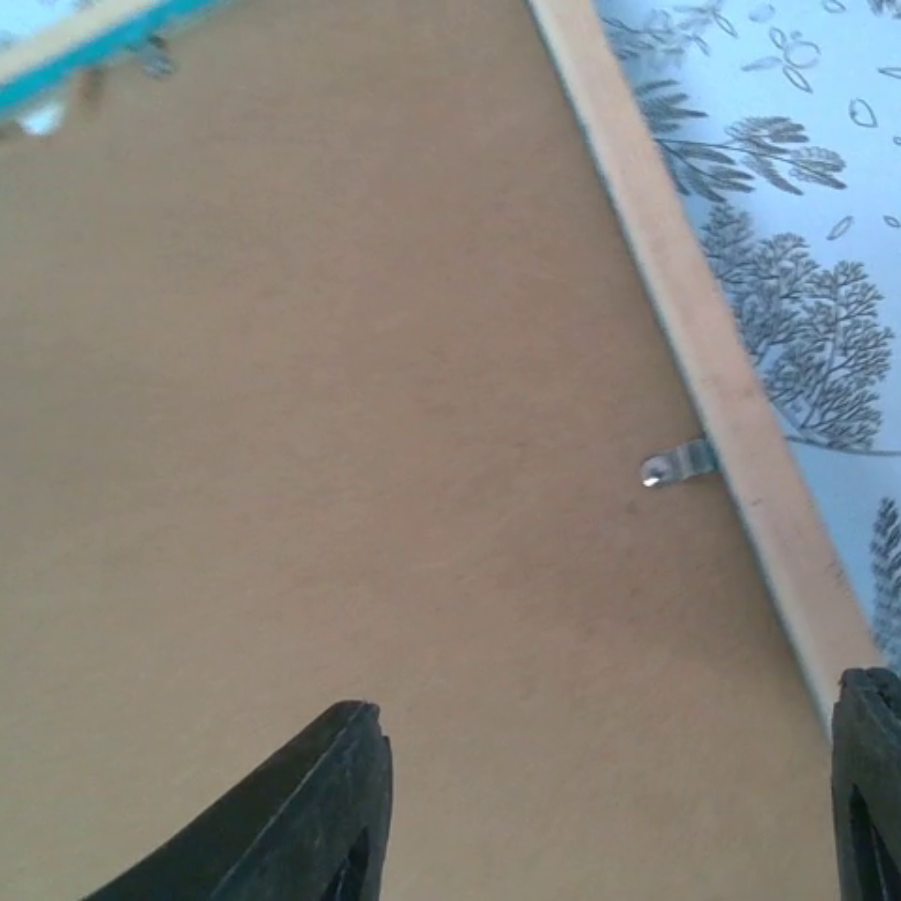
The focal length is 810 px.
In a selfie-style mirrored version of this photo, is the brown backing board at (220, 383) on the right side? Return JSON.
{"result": "yes"}
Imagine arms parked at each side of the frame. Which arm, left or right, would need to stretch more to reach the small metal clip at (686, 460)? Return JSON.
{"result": "left"}
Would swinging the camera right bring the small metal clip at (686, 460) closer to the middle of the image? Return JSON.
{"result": "yes"}
